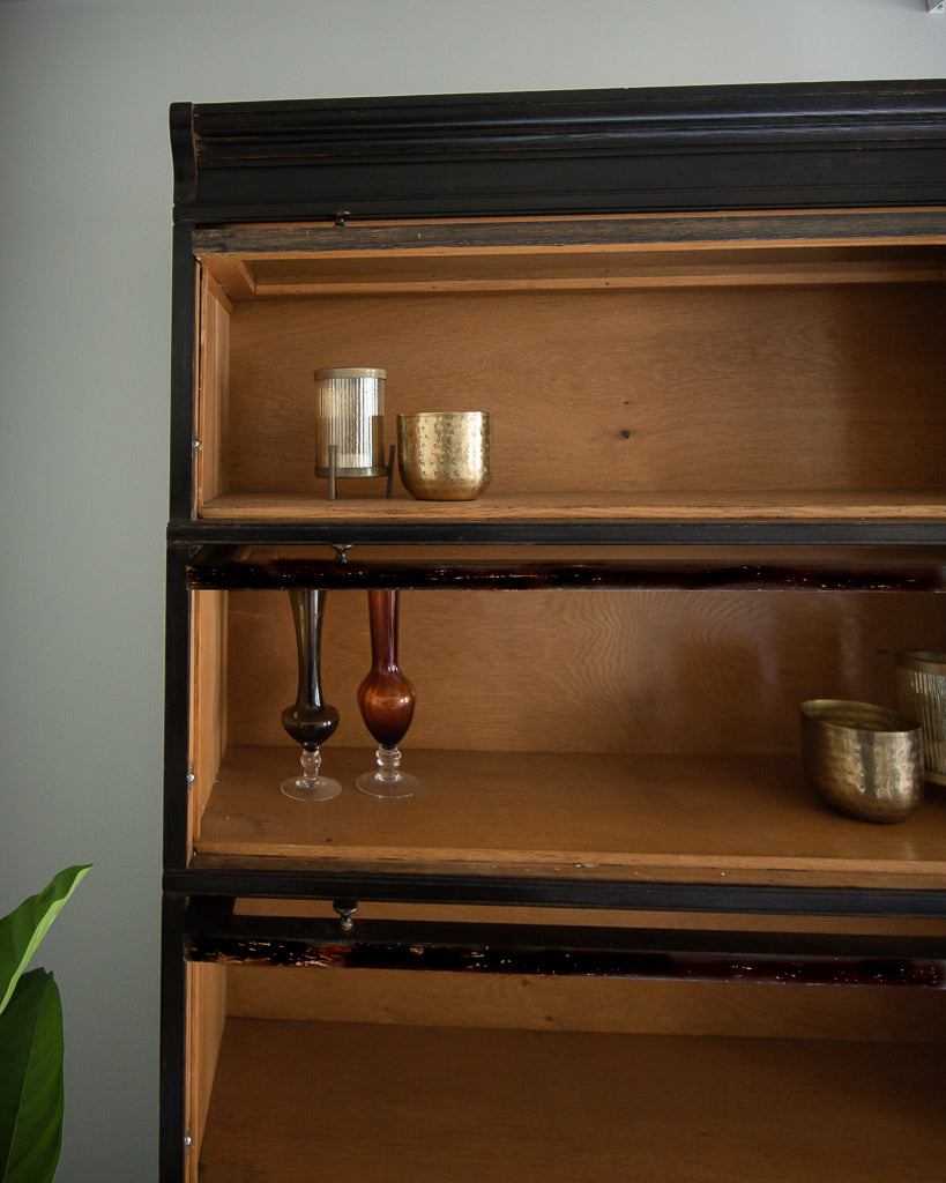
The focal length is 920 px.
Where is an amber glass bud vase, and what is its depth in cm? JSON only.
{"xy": [308, 699], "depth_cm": 85.8}
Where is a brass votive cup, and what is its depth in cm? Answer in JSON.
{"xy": [862, 758], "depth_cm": 80.1}
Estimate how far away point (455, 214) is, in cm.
74.7
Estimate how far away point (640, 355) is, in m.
0.944
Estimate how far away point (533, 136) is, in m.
0.737
